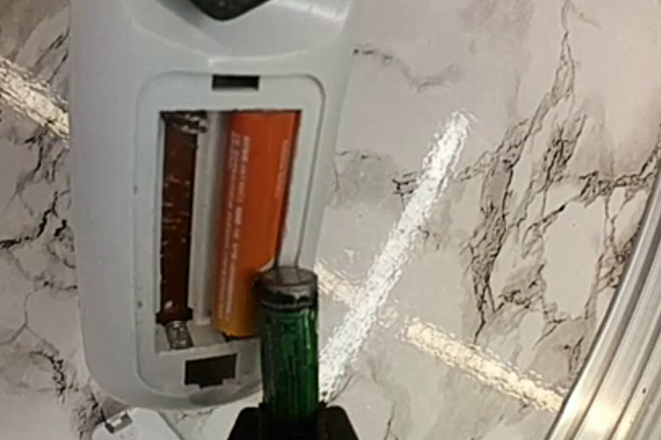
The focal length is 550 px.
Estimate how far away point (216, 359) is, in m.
0.096
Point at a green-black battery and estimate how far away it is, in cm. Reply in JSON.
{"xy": [286, 289], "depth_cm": 8.5}
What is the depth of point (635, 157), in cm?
24.2
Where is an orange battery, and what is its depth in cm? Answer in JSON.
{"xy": [261, 137], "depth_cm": 8.0}
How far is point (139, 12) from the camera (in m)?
0.067
